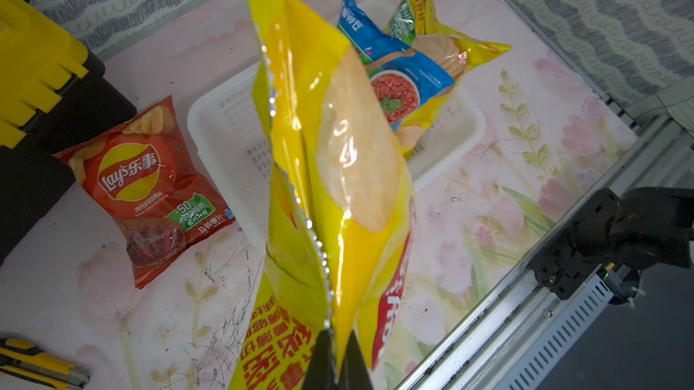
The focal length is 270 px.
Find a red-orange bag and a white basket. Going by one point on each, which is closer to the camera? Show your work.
Red-orange bag: at (134, 168), depth: about 35.6 cm
White basket: at (224, 124), depth: about 39.7 cm
Depths: 35.6 < 39.7
Closer: red-orange bag
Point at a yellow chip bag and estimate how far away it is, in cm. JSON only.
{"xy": [341, 220], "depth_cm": 7.8}
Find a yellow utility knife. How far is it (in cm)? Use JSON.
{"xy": [17, 357], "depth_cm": 36.0}
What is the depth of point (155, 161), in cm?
36.4
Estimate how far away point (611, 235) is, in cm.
34.5
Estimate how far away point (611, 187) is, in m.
0.473
